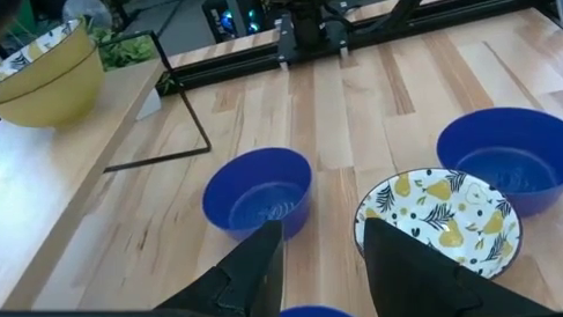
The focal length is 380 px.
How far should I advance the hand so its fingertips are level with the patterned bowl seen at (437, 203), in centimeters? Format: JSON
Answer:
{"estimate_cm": 21}
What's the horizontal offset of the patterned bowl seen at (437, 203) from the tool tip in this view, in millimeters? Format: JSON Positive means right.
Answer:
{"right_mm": 120}
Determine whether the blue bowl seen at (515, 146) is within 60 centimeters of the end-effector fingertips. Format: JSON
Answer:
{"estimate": true}
